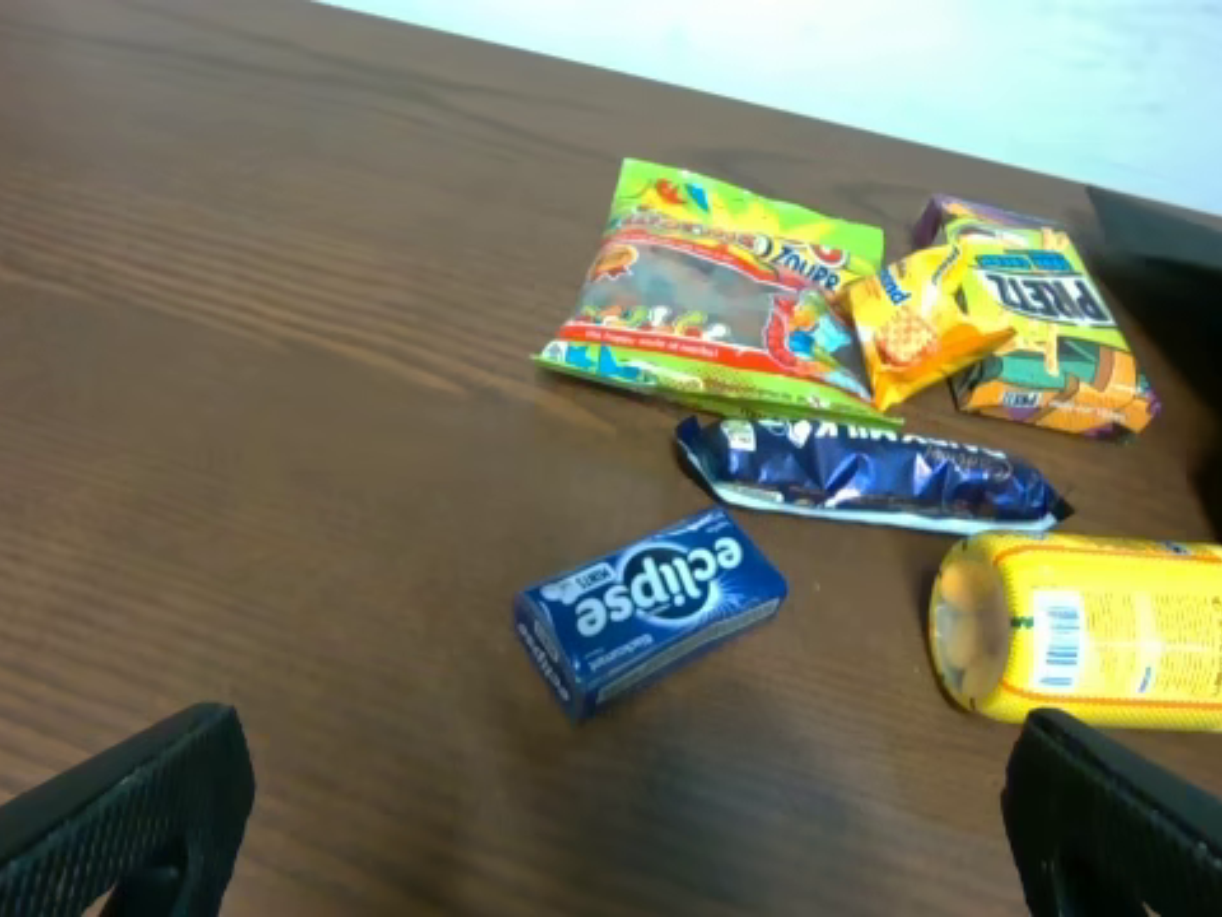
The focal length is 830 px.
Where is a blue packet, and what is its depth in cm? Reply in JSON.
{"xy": [653, 602], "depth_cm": 24.8}
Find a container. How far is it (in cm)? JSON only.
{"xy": [1129, 632], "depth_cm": 22.8}
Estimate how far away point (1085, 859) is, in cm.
8.1
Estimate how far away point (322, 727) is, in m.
0.230
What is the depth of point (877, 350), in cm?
35.1
